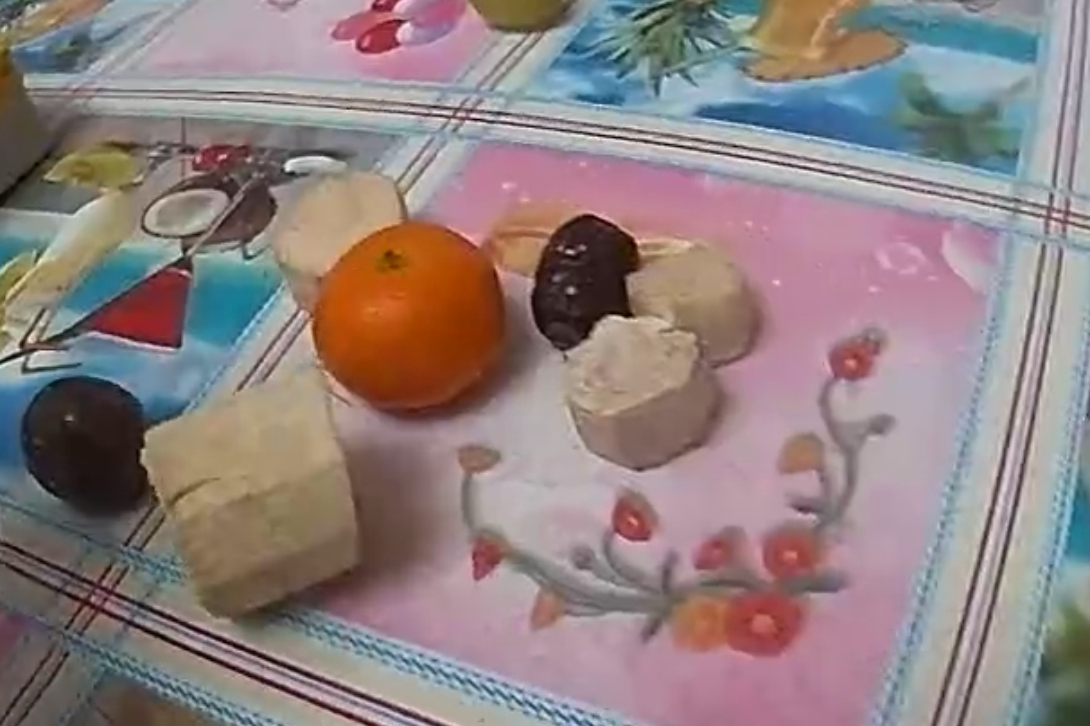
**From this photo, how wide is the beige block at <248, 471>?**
About 0.028 meters.

